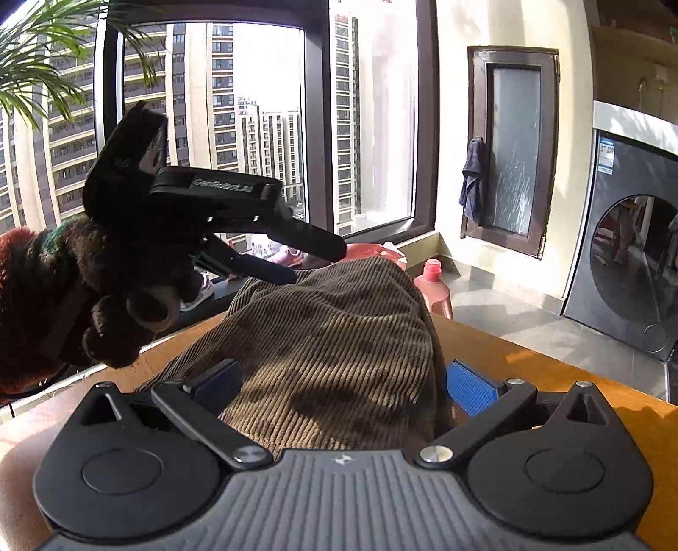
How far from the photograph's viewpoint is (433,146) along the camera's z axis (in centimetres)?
145.7

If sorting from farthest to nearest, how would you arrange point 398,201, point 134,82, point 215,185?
point 398,201 > point 134,82 > point 215,185

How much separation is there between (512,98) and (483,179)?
1.410 ft

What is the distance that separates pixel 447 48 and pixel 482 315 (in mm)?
1311

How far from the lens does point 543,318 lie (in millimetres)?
1212

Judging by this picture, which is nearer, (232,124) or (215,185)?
(215,185)

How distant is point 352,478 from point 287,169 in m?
1.148

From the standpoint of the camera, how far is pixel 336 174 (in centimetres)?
115.7

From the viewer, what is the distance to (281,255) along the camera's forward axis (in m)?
1.089

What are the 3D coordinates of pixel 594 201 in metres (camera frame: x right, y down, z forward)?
(0.989, -0.343, 0.925)

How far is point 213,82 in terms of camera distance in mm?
760

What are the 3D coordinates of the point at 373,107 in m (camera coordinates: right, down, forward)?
(0.136, -0.814, 1.261)

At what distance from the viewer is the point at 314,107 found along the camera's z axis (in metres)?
0.980

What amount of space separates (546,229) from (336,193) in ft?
3.098

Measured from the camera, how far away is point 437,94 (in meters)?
1.327

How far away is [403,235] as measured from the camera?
1.509 m
